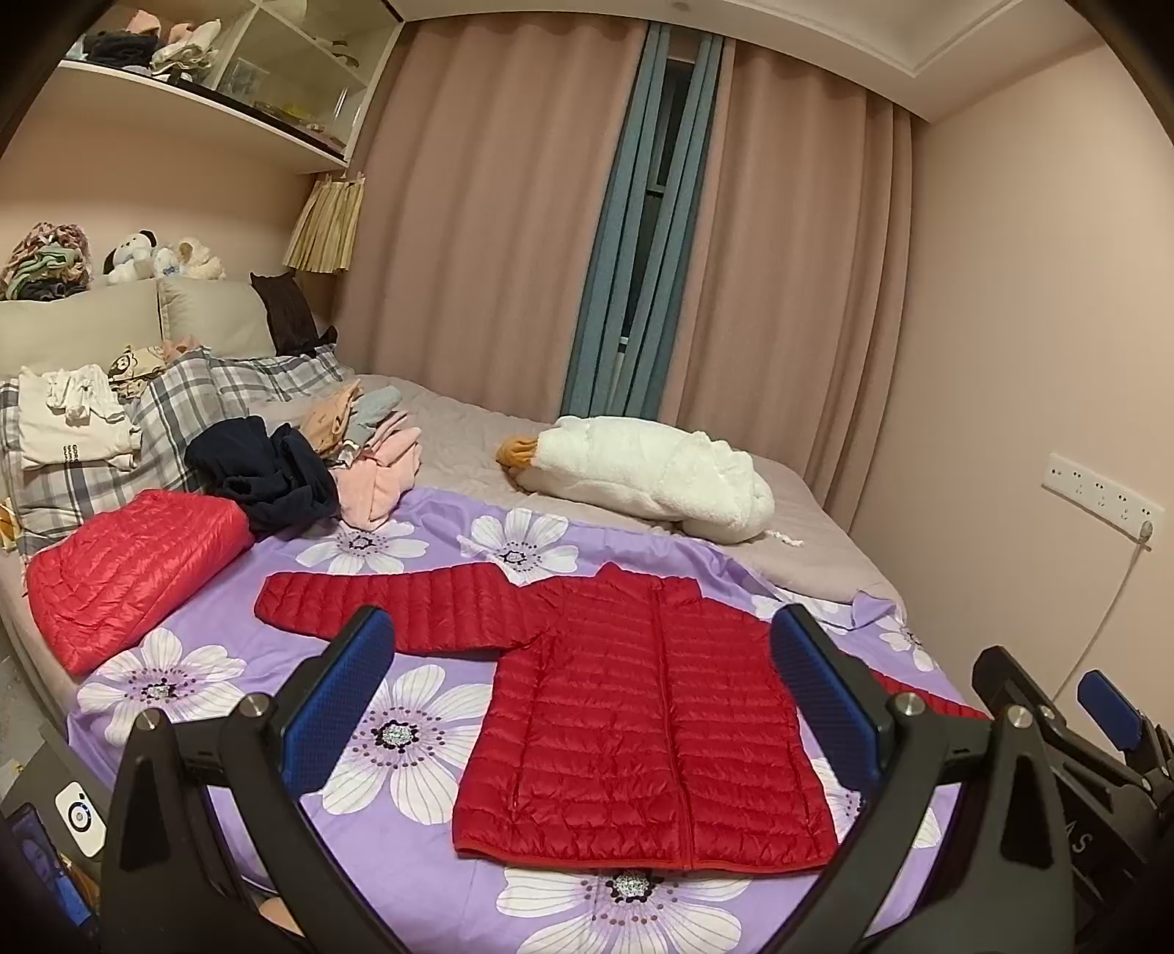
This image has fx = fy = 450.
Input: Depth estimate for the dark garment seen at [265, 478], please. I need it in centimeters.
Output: 64.7 cm.
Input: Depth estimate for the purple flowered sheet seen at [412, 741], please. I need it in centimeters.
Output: 37.6 cm.
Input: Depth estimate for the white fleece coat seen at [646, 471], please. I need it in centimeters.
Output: 87.7 cm.
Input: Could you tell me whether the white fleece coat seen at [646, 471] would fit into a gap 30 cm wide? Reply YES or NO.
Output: YES.
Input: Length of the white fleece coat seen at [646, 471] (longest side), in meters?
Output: 0.572 m.
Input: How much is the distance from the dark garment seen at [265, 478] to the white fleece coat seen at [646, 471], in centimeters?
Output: 73.0 cm.
